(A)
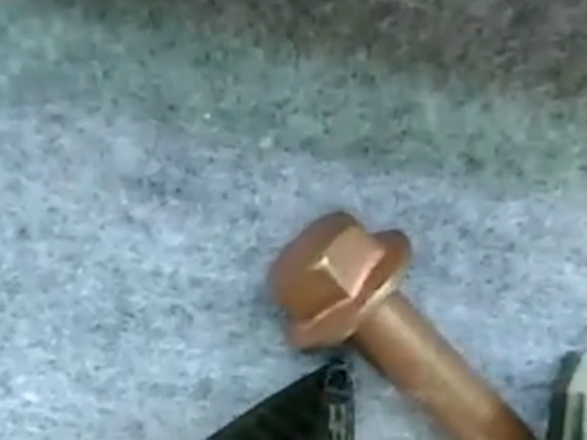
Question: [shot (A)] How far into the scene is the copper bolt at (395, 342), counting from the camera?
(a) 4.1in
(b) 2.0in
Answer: a

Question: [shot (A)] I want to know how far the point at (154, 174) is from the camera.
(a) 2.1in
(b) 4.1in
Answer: b

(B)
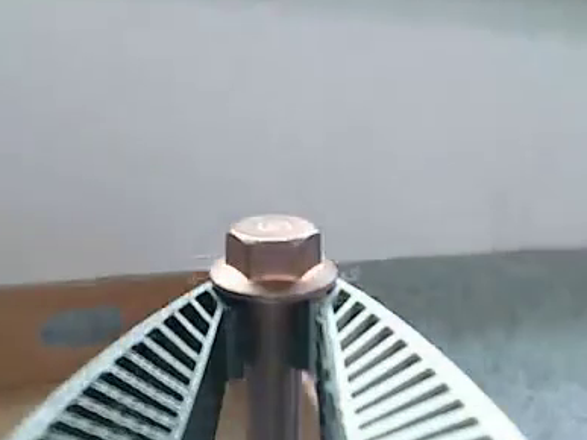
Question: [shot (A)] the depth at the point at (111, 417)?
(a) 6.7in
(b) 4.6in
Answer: b

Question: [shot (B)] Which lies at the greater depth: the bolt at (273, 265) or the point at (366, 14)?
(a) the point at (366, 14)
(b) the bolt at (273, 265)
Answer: a

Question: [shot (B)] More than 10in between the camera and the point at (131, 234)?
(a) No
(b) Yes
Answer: b

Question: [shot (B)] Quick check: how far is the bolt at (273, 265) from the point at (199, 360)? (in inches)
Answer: 0.7in

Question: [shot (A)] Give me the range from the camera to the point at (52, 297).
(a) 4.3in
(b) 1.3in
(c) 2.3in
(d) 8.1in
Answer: a

